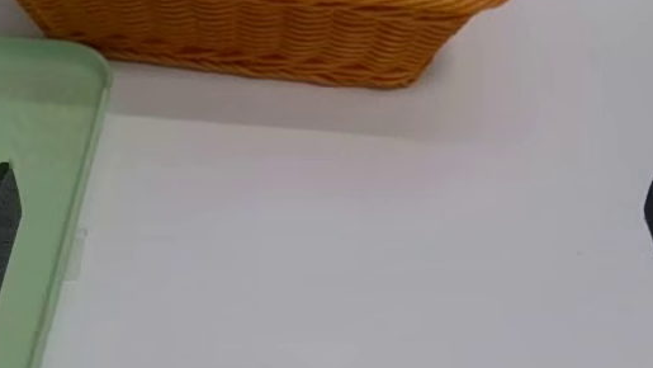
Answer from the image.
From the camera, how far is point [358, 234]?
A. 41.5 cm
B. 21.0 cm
A
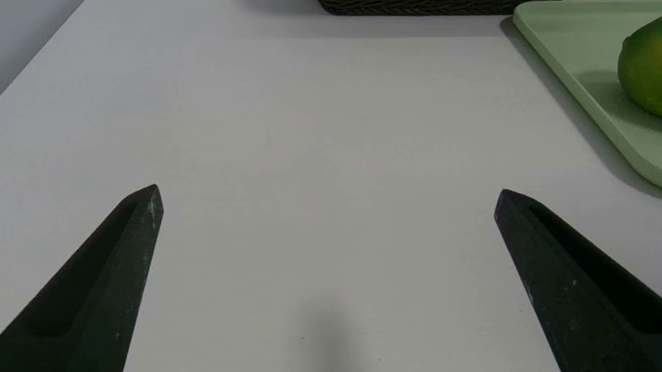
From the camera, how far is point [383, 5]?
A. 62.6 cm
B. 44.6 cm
B
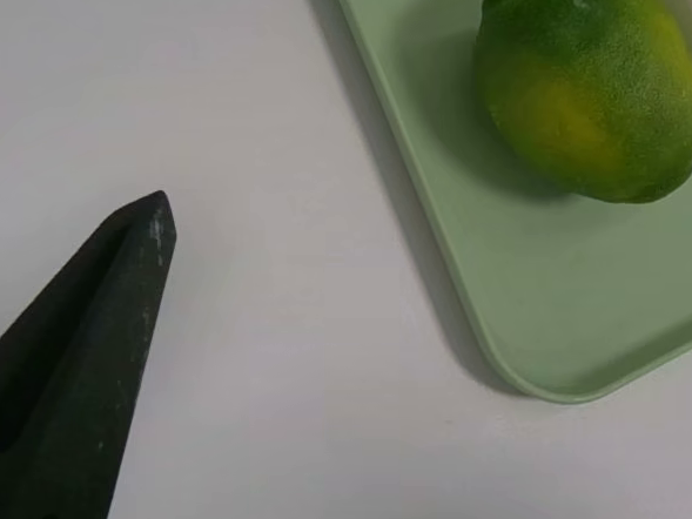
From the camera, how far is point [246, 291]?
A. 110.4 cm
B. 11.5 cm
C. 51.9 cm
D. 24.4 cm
D
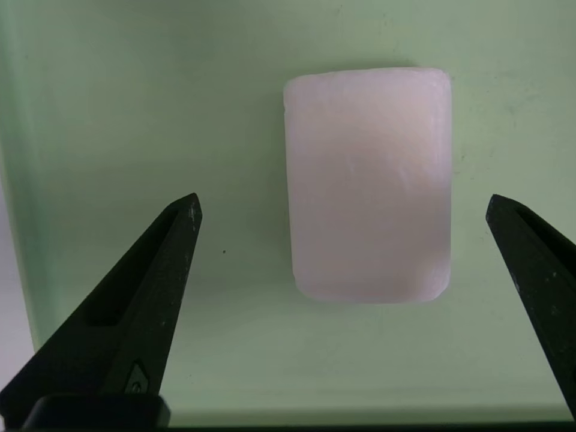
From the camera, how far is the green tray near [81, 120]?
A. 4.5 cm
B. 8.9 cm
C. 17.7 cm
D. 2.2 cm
C
